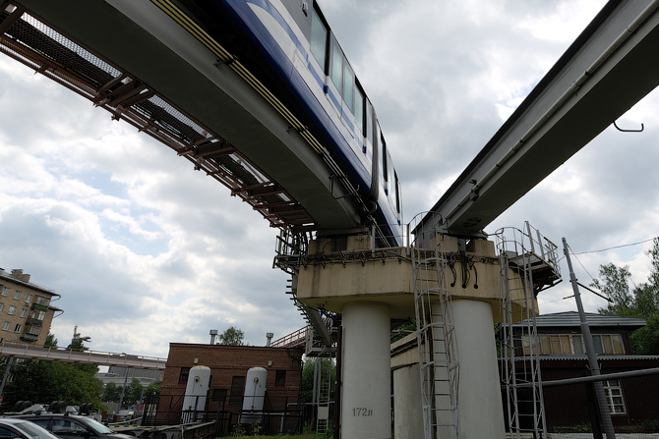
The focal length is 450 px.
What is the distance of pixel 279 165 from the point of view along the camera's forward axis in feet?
31.9

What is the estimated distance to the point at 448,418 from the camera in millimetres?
11676

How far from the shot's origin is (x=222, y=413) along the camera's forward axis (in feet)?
91.4

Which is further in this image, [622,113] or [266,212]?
[266,212]

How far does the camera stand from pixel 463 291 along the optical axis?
12.5m

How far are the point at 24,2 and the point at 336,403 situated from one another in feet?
32.3

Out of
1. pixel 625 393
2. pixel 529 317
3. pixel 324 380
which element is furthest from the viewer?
pixel 324 380

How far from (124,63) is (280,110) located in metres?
2.55

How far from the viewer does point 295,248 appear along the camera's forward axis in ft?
46.0

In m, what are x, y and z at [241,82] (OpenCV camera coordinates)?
(-1.52, -2.44, 8.09)

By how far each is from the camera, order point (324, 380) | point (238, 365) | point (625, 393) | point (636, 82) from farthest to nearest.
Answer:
point (324, 380)
point (238, 365)
point (625, 393)
point (636, 82)

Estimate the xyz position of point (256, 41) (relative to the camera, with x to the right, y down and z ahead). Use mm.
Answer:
(-1125, -2833, 7180)

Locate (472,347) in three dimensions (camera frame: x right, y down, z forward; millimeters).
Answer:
(3991, 3529, 12005)

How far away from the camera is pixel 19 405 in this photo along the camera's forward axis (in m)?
23.1

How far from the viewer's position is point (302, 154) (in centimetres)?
952

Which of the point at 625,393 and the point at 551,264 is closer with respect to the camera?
the point at 551,264

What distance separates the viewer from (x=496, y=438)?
11.2m

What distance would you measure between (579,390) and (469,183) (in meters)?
17.0

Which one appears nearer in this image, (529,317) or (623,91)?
(623,91)

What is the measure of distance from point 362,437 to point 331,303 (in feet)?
12.2

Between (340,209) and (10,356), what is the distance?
123 feet

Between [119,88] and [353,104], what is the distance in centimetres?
584

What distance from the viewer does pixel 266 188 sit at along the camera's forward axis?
1133 centimetres
